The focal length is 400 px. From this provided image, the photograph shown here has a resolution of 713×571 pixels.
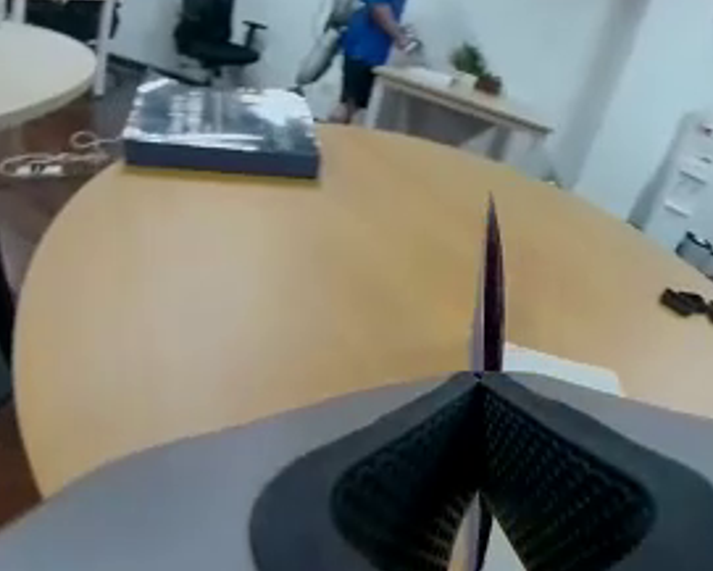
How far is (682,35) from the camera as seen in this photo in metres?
1.724

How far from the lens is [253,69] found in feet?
9.586

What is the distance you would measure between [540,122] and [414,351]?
1926 millimetres

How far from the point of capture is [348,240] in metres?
0.458

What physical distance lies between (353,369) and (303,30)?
3070mm

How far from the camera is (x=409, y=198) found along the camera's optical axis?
594 mm

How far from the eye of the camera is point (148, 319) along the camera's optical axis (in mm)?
308

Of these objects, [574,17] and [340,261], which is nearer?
[340,261]

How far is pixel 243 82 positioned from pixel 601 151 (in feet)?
9.438

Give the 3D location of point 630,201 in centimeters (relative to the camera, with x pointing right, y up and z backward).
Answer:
(210.5, 57.8, -254.9)

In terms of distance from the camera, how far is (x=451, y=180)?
2.345 ft

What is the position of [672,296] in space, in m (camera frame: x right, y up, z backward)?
(0.462, -0.041, -0.481)

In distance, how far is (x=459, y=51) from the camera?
2.176 m

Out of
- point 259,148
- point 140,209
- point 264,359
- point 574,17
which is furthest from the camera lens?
point 574,17

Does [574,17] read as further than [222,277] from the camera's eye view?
Yes

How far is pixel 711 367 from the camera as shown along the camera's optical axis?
0.372 meters

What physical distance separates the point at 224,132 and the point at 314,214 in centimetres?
17.5

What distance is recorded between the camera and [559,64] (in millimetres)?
2294

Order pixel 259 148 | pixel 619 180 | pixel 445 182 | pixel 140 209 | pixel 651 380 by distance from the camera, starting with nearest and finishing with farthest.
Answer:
1. pixel 651 380
2. pixel 140 209
3. pixel 259 148
4. pixel 445 182
5. pixel 619 180

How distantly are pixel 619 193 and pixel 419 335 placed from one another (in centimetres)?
298.7

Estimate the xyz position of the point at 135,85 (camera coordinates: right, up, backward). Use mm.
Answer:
(-1874, 1476, -2921)

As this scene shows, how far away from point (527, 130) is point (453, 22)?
1225 millimetres

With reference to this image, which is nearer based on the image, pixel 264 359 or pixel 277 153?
pixel 264 359
